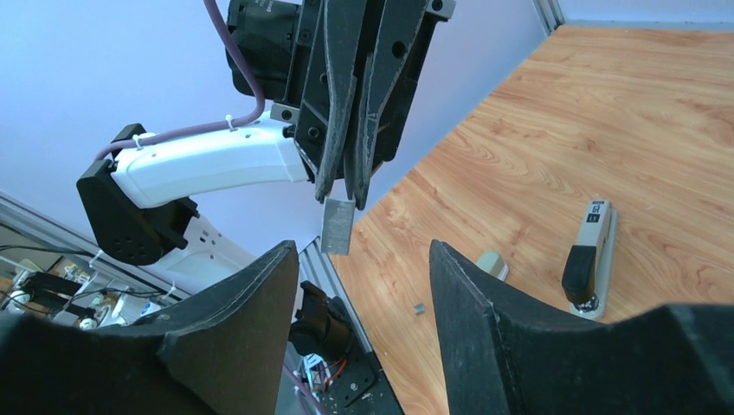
<question>what depth is the spot at (710, 82) at
Roughly is fine.</question>
<answer>~503 mm.</answer>
<question>In terms of depth, which comes first from the camera: the spot at (346, 34) or the spot at (266, 272)?</question>
<answer>The spot at (266, 272).</answer>
<question>From this vantage point, how far off is the spot at (711, 24)? Roughly is fine.</question>
<answer>~558 mm.</answer>
<question>If I'm looking through this camera, how far away is the spot at (277, 314)? Roughly is fine.</question>
<answer>~114 mm.</answer>
<question>As seen in the photo, which lies farther from the camera: the spot at (156, 191) or the spot at (363, 275)?</question>
<answer>The spot at (363, 275).</answer>
<question>What's the straight distance from the spot at (711, 24) over to the spot at (156, 191)? Roughly is fine.</question>
<answer>~796 mm.</answer>
